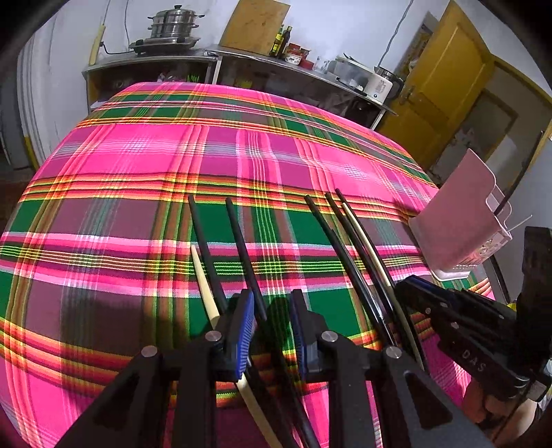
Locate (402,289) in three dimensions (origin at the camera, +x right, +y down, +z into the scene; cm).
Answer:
(11.0, 4.1, 15.4)

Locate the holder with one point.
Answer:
[455,214]

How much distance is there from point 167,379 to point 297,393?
0.078 m

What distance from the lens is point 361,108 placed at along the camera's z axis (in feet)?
4.105

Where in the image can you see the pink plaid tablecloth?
[145, 145]

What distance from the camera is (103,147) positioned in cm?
15.8

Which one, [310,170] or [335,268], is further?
[310,170]

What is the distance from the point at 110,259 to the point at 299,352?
12.6 cm

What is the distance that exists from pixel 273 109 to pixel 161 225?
0.310m

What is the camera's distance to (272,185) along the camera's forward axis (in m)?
0.195

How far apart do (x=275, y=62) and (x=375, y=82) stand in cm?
60.5

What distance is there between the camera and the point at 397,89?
0.891 meters

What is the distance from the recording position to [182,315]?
0.109 metres

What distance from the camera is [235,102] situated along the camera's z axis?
0.305 meters

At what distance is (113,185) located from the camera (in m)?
0.138

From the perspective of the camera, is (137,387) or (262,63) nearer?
(137,387)

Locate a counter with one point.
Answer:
[253,56]

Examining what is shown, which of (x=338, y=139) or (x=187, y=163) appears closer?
(x=187, y=163)

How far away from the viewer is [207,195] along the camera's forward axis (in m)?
0.164

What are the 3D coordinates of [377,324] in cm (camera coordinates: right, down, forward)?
(8.2, 6.6, 14.3)
